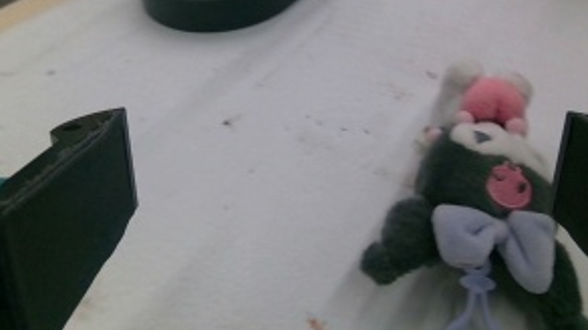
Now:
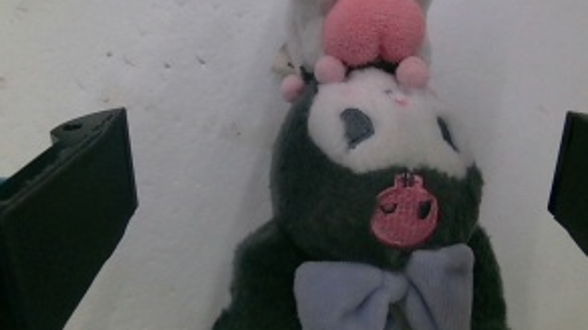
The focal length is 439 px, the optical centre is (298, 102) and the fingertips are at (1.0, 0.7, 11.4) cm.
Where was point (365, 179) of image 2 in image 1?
[486, 158]
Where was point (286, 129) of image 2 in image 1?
[433, 145]
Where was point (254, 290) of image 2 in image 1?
[403, 224]
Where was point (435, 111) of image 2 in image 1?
[530, 147]
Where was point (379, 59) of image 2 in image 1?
[495, 118]
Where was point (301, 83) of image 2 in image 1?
[440, 132]
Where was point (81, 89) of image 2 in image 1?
[286, 130]
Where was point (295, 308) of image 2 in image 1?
[431, 230]
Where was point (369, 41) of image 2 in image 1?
[492, 102]
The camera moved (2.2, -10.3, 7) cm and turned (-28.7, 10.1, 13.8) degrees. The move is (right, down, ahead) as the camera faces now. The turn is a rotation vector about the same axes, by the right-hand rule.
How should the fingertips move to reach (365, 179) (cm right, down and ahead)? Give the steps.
In image 1: (486, 158)
Lens distortion: small
With the camera's turn undone = (486, 158) rotated by (28.7, -10.1, -13.8) degrees = (392, -106)
Disparity in y = -106 - 179 = -285 px
Pixels from centre = -106 - 102 = -208 px
Depth = (focal length * move down - pixels from centre * move ahead) / disparity = (439 * (-10.3) - (-208) * 7) / (-285) = (-4521.7 - (-1456)) / (-285) = -3065.7 / (-285) = 10.8 cm
Right of the camera = (x - centre x) * depth / focal length = (365 - 298) * 10.8 / 439 = 1.6 cm
Down from the camera = (y - centre y) * depth / focal length = (179 - 102) * 10.8 / 439 = 1.9 cm
Offset = (right, down, depth) - fingertips = (1.6, 1.9, 10.8) - (1.0, 0.7, 11.4) = (0.6, 1.2, -0.6) cm
Between the fingers? yes
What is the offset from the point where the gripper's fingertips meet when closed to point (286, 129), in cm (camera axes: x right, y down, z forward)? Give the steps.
In image 1: (433, 145)
Lens distortion: small
With the camera's turn undone = (433, 145) rotated by (28.7, -10.1, -13.8) degrees = (339, -108)
Disparity in y = -108 - 129 = -237 px
Pixels from centre = -108 - 102 = -210 px
Depth = (focal length * move down - pixels from centre * move ahead) / disparity = (439 * (-10.3) - (-210) * 7) / (-237) = (-4521.7 - (-1470)) / (-237) = -3051.7 / (-237) = 12.9 cm
Right of the camera = (x - centre x) * depth / focal length = (286 - 298) * 12.9 / 439 = -0.4 cm
Down from the camera = (y - centre y) * depth / focal length = (129 - 102) * 12.9 / 439 = 0.8 cm
Offset = (right, down, depth) - fingertips = (-0.4, 0.8, 12.9) - (1.0, 0.7, 11.4) = (-1.4, 0.1, 1.5) cm
Between the fingers? maybe
